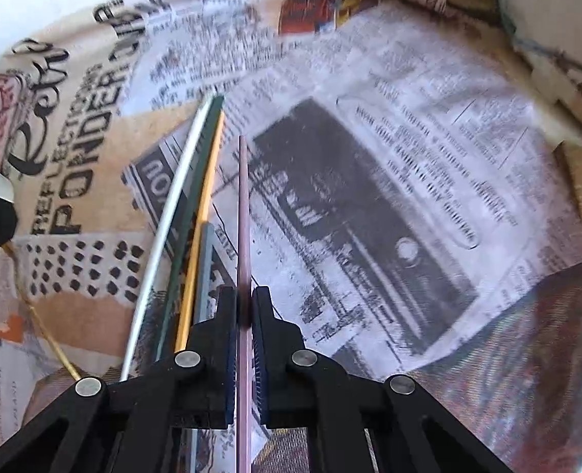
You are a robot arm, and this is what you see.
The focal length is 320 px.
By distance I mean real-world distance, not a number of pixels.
The distance separating pixel (125, 188) and pixel (366, 262) is roughly 17 centimetres.
The distance separating pixel (397, 355) and pixel (495, 330) is roughly 6 centimetres.
The distance separating pixel (14, 83) and pixel (116, 375) is roughly 46 centimetres.
Comparing how far pixel (125, 188) and pixel (116, 375) are from the camera, the nearer is pixel (116, 375).
Depth-wise, of pixel (397, 355) and pixel (14, 83), the nearer is pixel (397, 355).
The distance from the camera to pixel (495, 330) is 15 centimetres.
